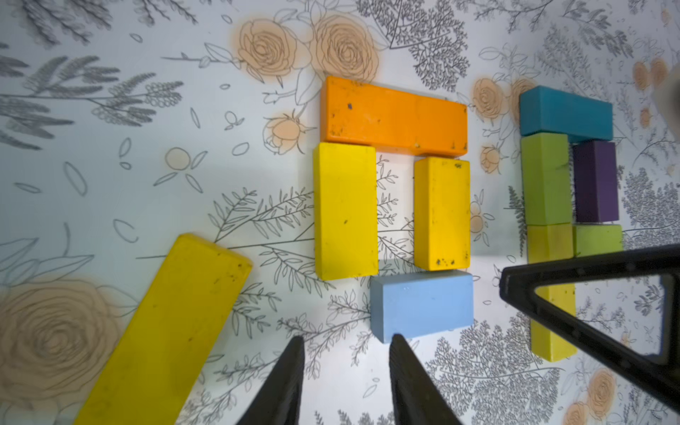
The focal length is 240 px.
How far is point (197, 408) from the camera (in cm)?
10.4
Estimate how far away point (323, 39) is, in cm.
12.7
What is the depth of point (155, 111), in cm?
10.1
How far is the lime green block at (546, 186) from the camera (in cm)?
15.6
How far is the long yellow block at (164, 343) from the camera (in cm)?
8.4
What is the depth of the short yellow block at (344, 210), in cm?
12.0
